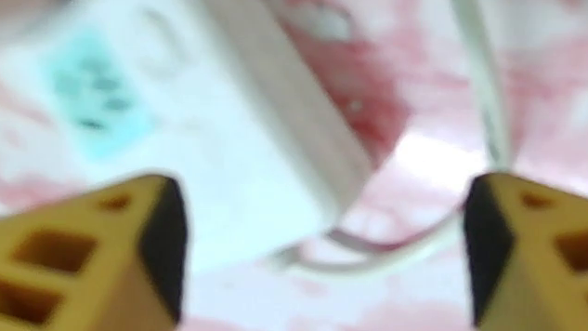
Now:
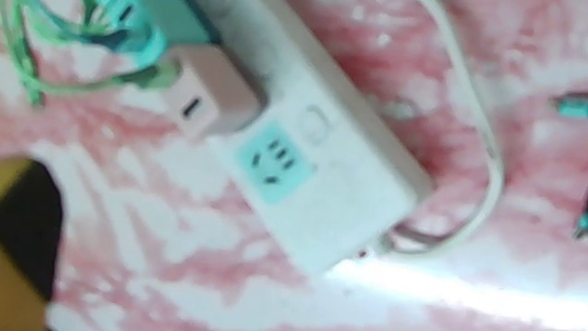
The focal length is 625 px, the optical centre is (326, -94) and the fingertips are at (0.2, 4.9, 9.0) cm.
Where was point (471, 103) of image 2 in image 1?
[461, 34]
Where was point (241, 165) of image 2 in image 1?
[46, 86]
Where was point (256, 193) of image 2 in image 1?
[73, 136]
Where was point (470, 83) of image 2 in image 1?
out of view
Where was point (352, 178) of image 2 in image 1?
[222, 157]
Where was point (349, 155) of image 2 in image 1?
[217, 116]
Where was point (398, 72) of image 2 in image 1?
out of view
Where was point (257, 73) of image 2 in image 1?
out of view
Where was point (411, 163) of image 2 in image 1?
[332, 130]
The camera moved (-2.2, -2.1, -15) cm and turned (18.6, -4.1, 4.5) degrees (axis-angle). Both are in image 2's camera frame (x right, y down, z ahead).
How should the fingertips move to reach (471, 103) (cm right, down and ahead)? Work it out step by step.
Match in image 1: (461, 34)
Lens distortion: small
Without the rotation = (461, 34) rotated by (-18.6, 4.1, -4.5) degrees = (550, 259)
Parallax in y = 259 − 103 = 156 px
Pixels from centre = 259 − (-94) = 353 px
Depth = (focal length × move down − pixels from centre × move ahead) / parallax = (625 × (-2.1) − 353 × (-15)) / 156 = (-1312.5 − (-5295)) / 156 = 3982.5 / 156 = 25.5 cm
Right of the camera ≈ 6.3 cm
Down from the camera ≈ 8.6 cm
From the fingertips = (right, down, depth) − fingertips = (6.3, 8.6, 25.5) − (0.2, 4.9, 9.0) = (6.1, 3.7, 16.5) cm
Between the fingers? no
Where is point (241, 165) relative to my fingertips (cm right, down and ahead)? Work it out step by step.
Match in image 1: (46, 86)
Lens distortion: small
Without the rotation = (46, 86) rotated by (-18.6, 4.1, -4.5) degrees = (81, 352)
Parallax in y = 352 − 165 = 187 px
Pixels from centre = 352 − (-94) = 446 px
Depth = (focal length × move down − pixels from centre × move ahead) / parallax = (625 × (-2.1) − 446 × (-15)) / 187 = (-1312.5 − (-6690)) / 187 = 5377.5 / 187 = 28.8 cm
Right of the camera ≈ -4.2 cm
Down from the camera ≈ 12.9 cm
From the fingertips = (right, down, depth) − fingertips = (-4.2, 12.9, 28.8) − (0.2, 4.9, 9.0) = (-4.4, 8.0, 19.8) cm
Between the fingers? no
